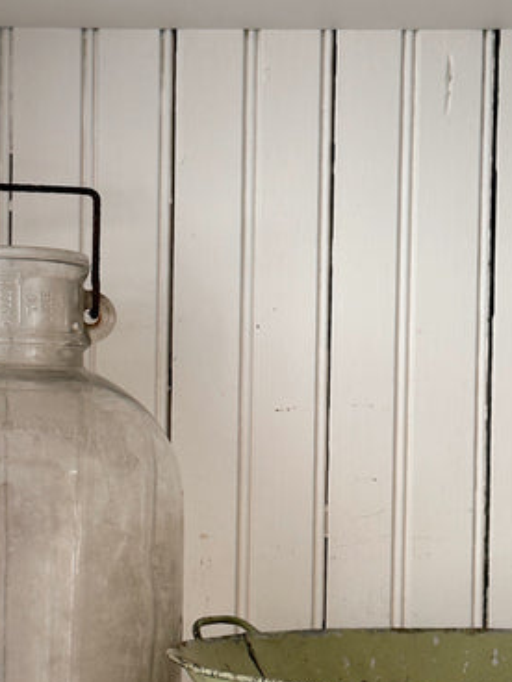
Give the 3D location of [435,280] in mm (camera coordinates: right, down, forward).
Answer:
(114, -38, 951)

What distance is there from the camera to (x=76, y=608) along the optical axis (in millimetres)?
786

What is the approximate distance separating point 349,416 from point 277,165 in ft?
0.55

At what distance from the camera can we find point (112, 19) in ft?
3.09

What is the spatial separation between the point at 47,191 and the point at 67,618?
256 millimetres

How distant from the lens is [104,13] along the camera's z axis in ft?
3.05

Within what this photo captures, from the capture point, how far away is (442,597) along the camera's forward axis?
94 cm

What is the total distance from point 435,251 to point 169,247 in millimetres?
169

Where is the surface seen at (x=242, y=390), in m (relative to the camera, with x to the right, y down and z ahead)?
(-0.01, 0.03, 0.95)

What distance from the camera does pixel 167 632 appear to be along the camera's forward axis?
0.82 metres

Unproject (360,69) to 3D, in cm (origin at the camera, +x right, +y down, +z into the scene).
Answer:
(7, -17, 96)

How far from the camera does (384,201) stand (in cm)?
96

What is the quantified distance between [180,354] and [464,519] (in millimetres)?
209

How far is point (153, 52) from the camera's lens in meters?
0.97

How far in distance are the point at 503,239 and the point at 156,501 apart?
29 cm

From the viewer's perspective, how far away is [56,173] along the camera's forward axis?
961 mm

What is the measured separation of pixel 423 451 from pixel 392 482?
28mm

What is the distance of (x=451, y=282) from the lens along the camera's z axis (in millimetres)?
951
